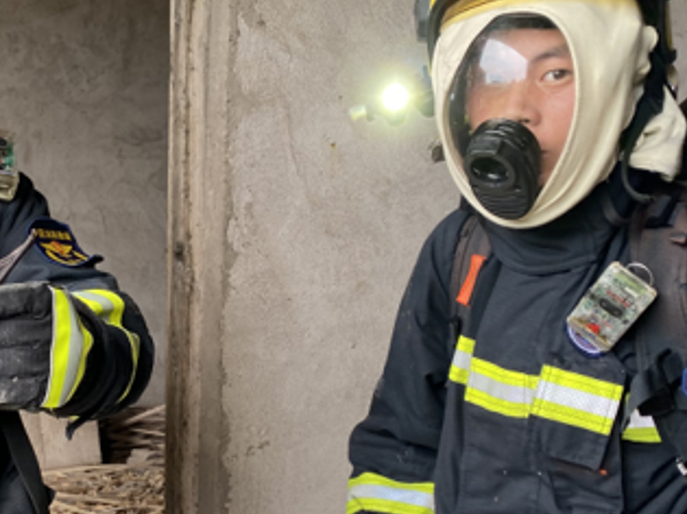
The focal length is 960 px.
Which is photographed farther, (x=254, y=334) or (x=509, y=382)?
(x=254, y=334)

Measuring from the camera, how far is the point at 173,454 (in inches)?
124

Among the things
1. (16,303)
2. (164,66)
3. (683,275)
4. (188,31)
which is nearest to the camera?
(16,303)

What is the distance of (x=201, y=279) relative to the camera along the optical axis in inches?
119

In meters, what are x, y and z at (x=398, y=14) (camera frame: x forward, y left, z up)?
(3.17, -0.17, 0.79)

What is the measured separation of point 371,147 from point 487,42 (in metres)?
1.33

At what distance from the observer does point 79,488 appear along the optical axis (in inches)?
231

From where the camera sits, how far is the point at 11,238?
1.77 metres

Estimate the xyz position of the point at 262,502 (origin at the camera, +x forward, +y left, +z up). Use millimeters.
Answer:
(3180, 271, -814)

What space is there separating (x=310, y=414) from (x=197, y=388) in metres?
0.41

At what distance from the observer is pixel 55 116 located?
677 cm

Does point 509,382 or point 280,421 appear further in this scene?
point 280,421

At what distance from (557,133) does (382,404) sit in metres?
0.71

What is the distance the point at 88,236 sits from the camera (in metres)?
6.95

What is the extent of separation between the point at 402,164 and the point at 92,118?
13.9 feet

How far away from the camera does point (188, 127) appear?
302 cm

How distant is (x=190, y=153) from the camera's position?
3.02 metres

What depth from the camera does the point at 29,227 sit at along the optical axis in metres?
1.79

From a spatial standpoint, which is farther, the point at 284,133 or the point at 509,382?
the point at 284,133

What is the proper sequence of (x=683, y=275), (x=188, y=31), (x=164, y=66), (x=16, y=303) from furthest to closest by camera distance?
(x=164, y=66) > (x=188, y=31) > (x=683, y=275) > (x=16, y=303)

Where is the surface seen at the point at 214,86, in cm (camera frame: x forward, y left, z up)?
(295, 40, 53)

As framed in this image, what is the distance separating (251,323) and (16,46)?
4.36 meters

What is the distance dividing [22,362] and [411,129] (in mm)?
2076
